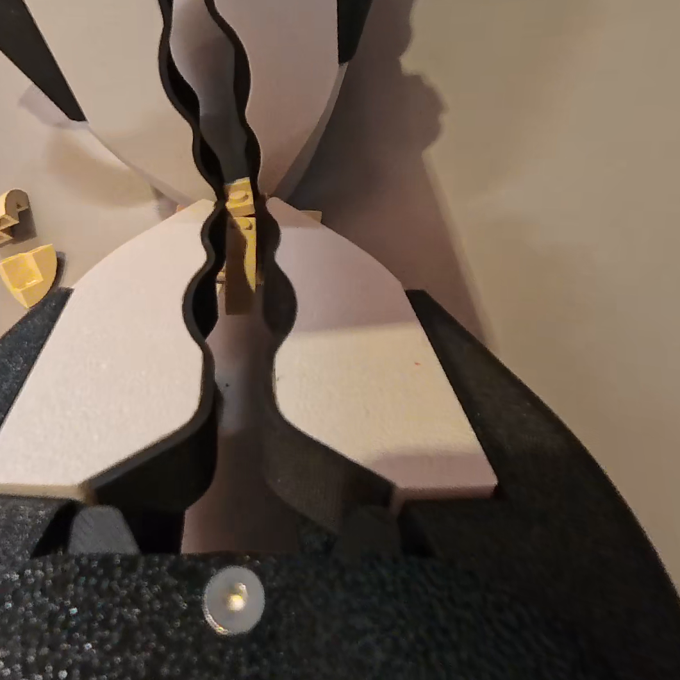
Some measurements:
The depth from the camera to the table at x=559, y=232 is 0.157 metres.
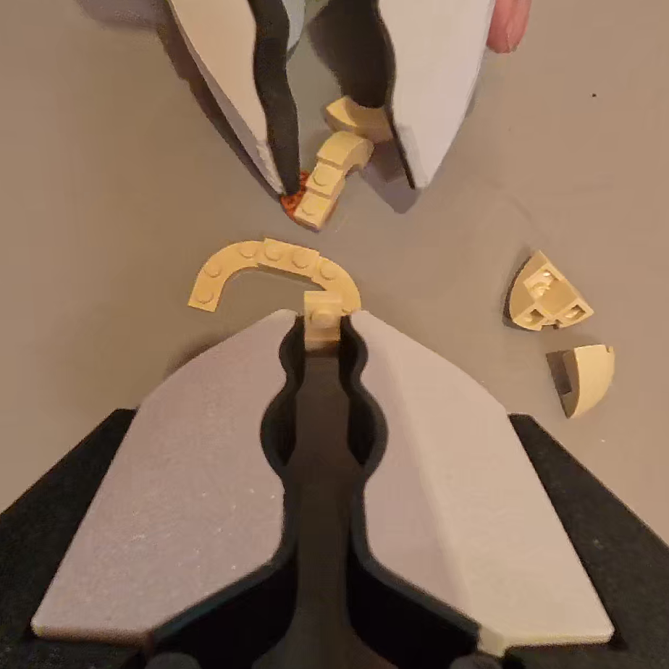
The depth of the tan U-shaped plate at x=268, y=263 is 0.165 metres.
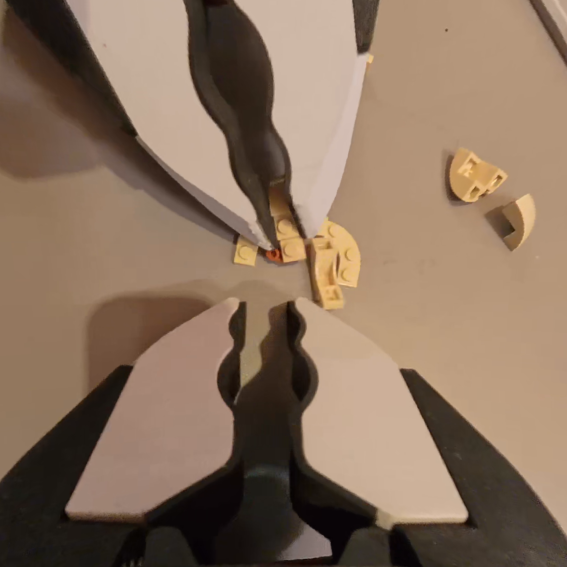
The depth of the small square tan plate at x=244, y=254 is 0.149 metres.
